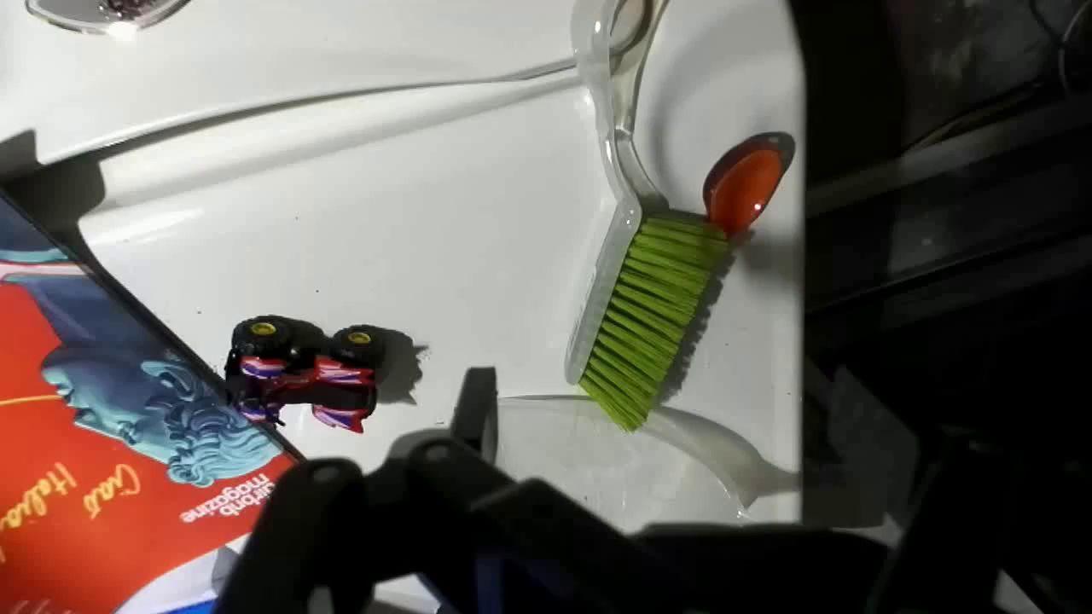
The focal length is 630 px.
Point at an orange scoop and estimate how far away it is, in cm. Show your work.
Position in the image: (746, 188)
Edge pixels: (718, 160), (772, 196)
Span in pixels = sqrt((772 - 718)^2 + (196 - 160)^2) = 65 px
True span ≈ 4.0 cm
Distance from the camera = focal length * true span / span in pixels = 630 * 4.0 / 65 = 38.8 cm
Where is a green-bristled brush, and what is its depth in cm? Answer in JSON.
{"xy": [653, 315], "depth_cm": 36.0}
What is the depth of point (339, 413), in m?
0.355
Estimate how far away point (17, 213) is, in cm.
30.2
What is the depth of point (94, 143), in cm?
30.8
